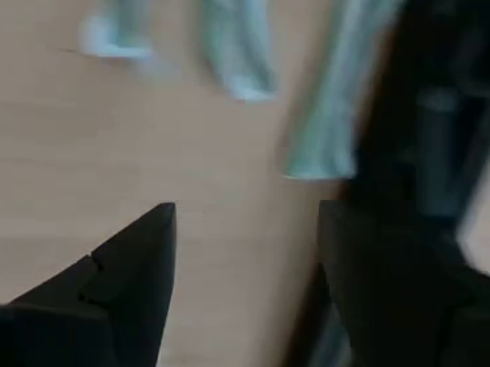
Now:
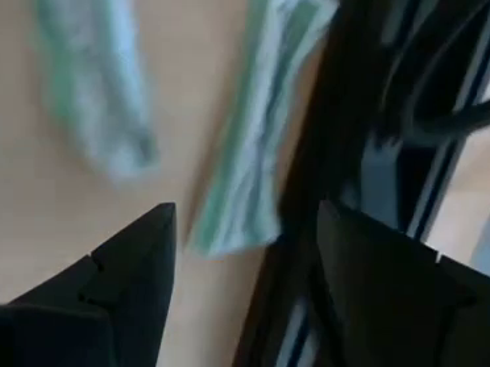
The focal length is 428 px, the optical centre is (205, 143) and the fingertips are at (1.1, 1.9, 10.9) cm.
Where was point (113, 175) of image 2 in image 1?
[240, 98]
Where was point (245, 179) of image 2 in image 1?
[325, 122]
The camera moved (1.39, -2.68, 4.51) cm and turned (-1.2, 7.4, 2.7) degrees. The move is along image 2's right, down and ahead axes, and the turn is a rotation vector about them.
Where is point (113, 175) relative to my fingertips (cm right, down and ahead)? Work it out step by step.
Match in image 1: (240, 98)
Lens distortion: small
With the camera's turn undone = (240, 98) rotated by (1.2, -7.4, -2.7) degrees = (182, 89)
Disparity in y = 89 − 175 = -86 px
Pixels from centre = 89 − 143 = -54 px
Depth = (focal length × move down − pixels from centre × move ahead) / disparity = (428 × (-2.68) − (-54) × 4.51) / (-86) = (-1147.04 − (-243.54)) / (-86) = -903.5 / (-86) = 10.5 cm
Right of the camera = (x − centre x) × depth / focal length = (113 − 205) × 10.5 / 428 = -2.3 cm
Down from the camera = (y − centre y) × depth / focal length = (175 − 143) × 10.5 / 428 = 0.8 cm
Offset = (right, down, depth) − fingertips = (-2.3, 0.8, 10.5) − (1.1, 1.9, 10.9) = (-3.4, -1.1, -0.4) cm
Between the fingers? maybe
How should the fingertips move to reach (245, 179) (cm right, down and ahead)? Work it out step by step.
Match in image 1: (325, 122)
Lens distortion: small
With the camera's turn undone = (325, 122) rotated by (1.2, -7.4, -2.7) degrees = (266, 109)
Disparity in y = 109 − 179 = -70 px
Pixels from centre = 109 − 143 = -34 px
Depth = (focal length × move down − pixels from centre × move ahead) / disparity = (428 × (-2.68) − (-34) × 4.51) / (-70) = (-1147.04 − (-153.34)) / (-70) = -993.7 / (-70) = 14.2 cm
Right of the camera = (x − centre x) × depth / focal length = (245 − 205) × 14.2 / 428 = 1.3 cm
Down from the camera = (y − centre y) × depth / focal length = (179 − 143) × 14.2 / 428 = 1.2 cm
Offset = (right, down, depth) − fingertips = (1.3, 1.2, 14.2) − (1.1, 1.9, 10.9) = (0.2, -0.7, 3.3) cm
Between the fingers? no
